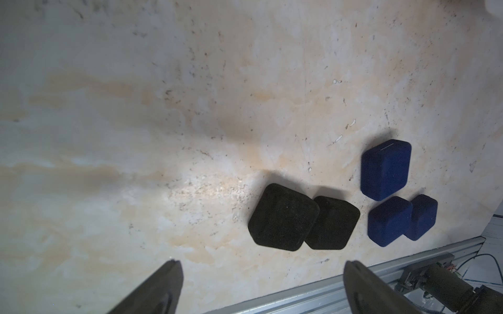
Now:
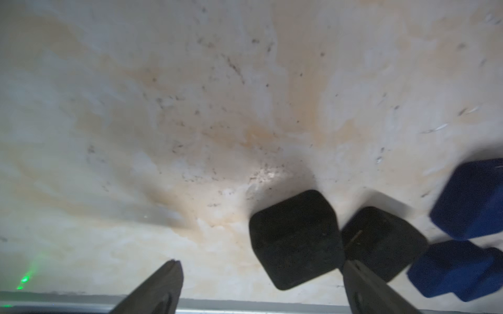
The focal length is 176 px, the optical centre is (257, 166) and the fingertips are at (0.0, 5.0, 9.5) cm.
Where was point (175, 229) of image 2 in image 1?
[192, 259]
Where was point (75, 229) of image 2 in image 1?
[125, 282]
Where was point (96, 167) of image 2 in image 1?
[135, 236]
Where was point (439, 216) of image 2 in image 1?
[365, 189]
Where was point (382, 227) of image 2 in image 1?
[325, 210]
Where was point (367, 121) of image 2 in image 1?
[292, 151]
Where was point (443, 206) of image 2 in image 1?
[365, 181]
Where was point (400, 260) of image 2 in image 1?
[346, 227]
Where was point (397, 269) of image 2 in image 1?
[348, 233]
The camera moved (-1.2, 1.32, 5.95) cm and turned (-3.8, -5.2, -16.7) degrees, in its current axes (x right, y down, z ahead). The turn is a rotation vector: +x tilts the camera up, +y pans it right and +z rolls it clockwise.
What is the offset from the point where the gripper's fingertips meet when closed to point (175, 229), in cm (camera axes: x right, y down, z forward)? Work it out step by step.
Same point in image 1: (192, 259)
Lens distortion: small, but non-square pixels can throw off triangulation
Depth ≈ 11.1 cm
Right of the camera ≈ -5.1 cm
Down from the camera ≈ 3.7 cm
From the fingertips = (right, down, depth) - fingertips = (-5.1, 3.7, 11.1) - (0.0, 5.0, 9.5) = (-5.1, -1.3, 1.6) cm
Would the fingertips close on that exact spot? no
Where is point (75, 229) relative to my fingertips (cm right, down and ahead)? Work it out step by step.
Same point in image 1: (125, 282)
Lens distortion: small
Without the rotation = (125, 282) rotated by (3.8, 5.2, 16.7) degrees = (129, 223)
Parallax in x = 129 - 75 = 54 px
Pixels from centre = 129 - 257 = -128 px
Depth = (focal length · move right - pixels from centre · move ahead) / parallax = (176 · (-1.2) - (-128) · 5.95) / 54 = (-211.2 - (-761.6)) / 54 = 550.4 / 54 = 10.2 cm
Right of the camera ≈ -10.6 cm
Down from the camera ≈ 3.4 cm
From the fingertips = (right, down, depth) - fingertips = (-10.6, 3.4, 10.2) - (0.0, 5.0, 9.5) = (-10.6, -1.6, 0.7) cm
Would the fingertips close on that exact spot? no
